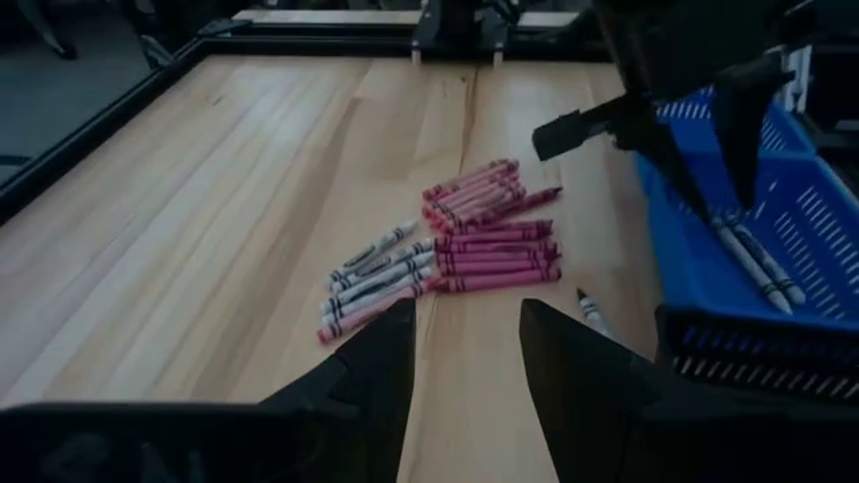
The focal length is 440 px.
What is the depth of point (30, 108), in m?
2.276
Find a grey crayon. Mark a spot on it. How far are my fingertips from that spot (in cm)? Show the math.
Where the fingertips would meet: at (472, 321), depth ≈ 11.0 cm
Grey crayon: at (788, 287), depth ≈ 28.6 cm
Ahead = object depth - fingertip depth = 28.6 - 11.0 = 17.6 cm
Right of the fingertips ≈ 22.7 cm
Down from the fingertips ≈ 0.9 cm
Total distance = √(ahead² + right² + down²) = √(17.6² + 22.7² + 0.9²) = 28.7 cm
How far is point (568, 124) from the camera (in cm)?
26.5
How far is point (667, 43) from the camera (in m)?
0.205
